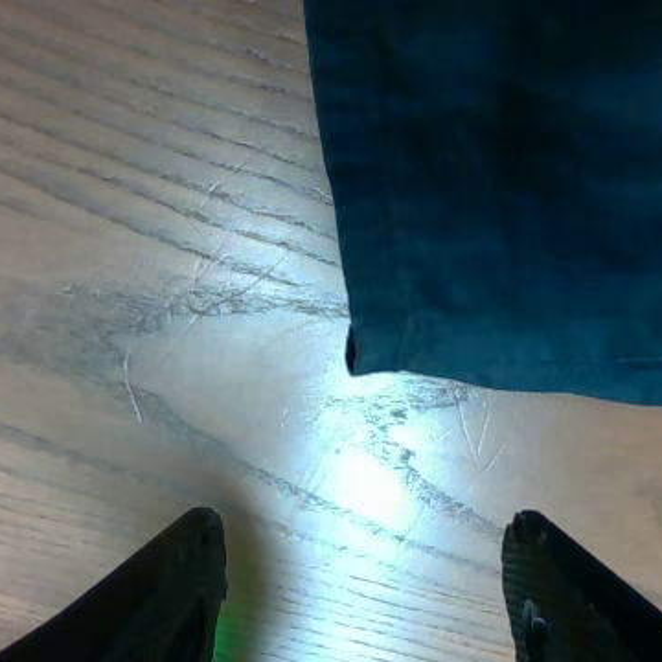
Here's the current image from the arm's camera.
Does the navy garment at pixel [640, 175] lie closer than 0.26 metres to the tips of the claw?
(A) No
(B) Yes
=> B
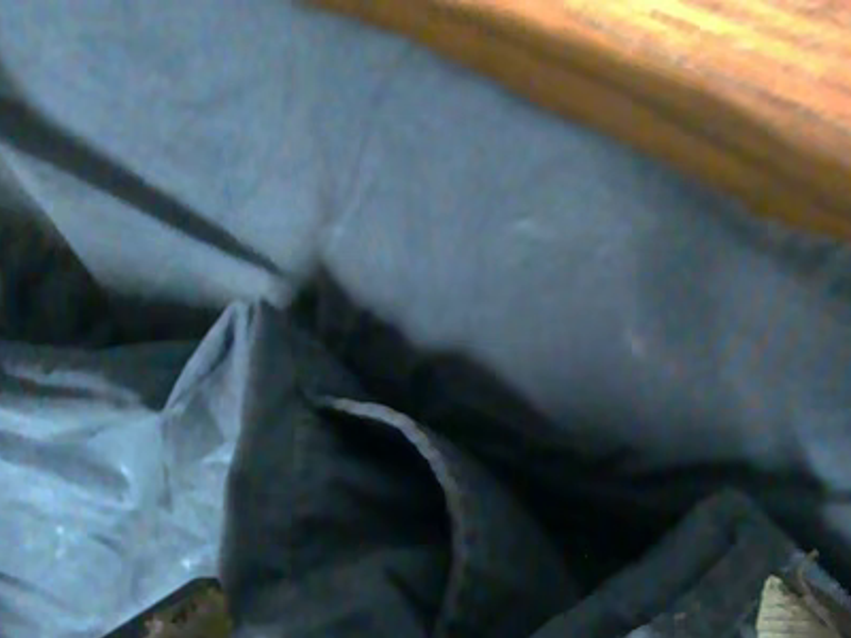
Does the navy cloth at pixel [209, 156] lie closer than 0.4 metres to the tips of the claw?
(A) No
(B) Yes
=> B
